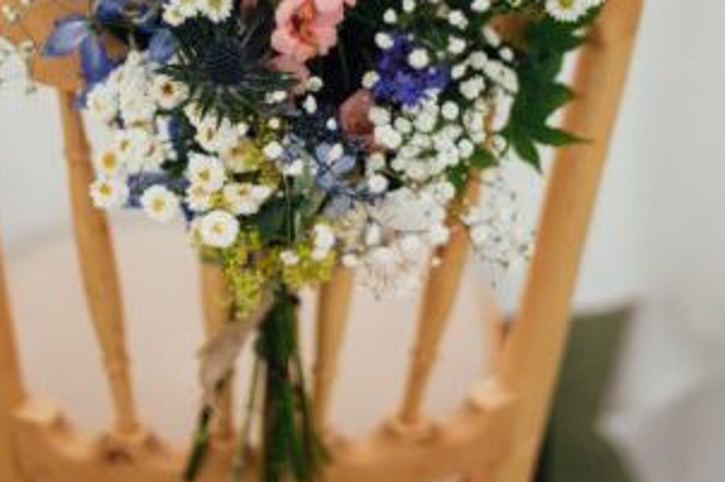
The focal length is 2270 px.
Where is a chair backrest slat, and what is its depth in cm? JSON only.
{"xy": [99, 272], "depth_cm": 136.6}
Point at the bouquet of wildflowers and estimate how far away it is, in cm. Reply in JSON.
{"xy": [306, 20], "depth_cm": 116.8}
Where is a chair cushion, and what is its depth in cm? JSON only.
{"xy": [176, 389], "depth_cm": 156.2}
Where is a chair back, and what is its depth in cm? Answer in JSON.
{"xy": [138, 440], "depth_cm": 142.3}
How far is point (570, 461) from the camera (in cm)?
217.0
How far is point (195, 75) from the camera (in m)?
1.192
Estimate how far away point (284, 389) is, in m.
1.362
